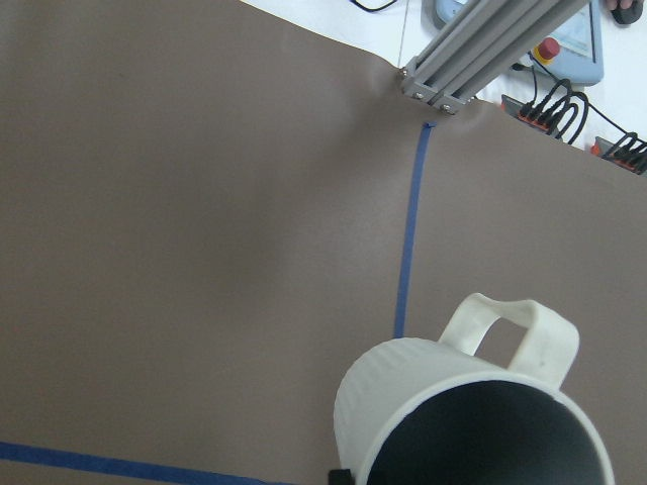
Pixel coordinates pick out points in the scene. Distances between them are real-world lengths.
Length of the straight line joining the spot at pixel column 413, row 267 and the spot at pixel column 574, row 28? 21.8 in
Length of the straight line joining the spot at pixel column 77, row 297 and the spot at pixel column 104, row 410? 3.2 in
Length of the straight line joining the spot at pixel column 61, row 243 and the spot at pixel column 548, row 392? 12.8 in
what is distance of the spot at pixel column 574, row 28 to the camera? 28.7 in
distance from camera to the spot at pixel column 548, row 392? 6.2 in
